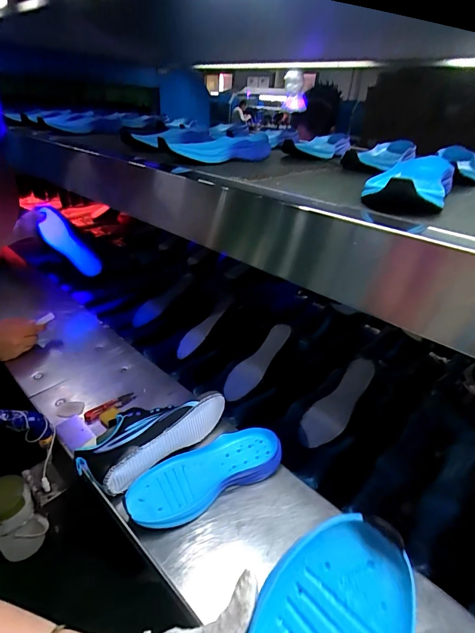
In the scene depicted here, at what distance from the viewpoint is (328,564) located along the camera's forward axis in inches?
10.15

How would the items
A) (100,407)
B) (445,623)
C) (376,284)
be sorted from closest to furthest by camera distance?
(445,623)
(100,407)
(376,284)

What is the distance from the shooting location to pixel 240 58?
1.386 meters

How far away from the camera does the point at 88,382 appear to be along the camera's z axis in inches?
29.80

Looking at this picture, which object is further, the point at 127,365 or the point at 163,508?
the point at 127,365

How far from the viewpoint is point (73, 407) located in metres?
0.683

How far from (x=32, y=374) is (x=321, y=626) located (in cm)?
72.3

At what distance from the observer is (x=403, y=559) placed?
0.800 ft

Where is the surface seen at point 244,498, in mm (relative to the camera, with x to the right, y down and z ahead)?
(11, 283, 553)

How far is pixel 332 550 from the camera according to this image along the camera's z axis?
0.260m

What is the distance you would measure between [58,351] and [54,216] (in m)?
0.413

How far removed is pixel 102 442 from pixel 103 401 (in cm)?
16.4

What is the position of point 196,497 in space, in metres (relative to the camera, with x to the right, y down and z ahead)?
(-0.061, 0.270, 0.528)

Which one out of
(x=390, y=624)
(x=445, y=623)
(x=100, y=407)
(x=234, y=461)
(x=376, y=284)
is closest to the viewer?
(x=390, y=624)

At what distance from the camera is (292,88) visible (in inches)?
58.44

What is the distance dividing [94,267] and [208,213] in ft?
2.099

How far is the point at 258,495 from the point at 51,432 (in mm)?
373

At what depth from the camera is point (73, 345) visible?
0.856m

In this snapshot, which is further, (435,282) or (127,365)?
(127,365)

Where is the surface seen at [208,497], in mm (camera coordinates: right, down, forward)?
(-43, 270, 529)

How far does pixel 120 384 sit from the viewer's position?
0.752m

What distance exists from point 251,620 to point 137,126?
1.633 metres

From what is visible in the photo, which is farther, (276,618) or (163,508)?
(163,508)
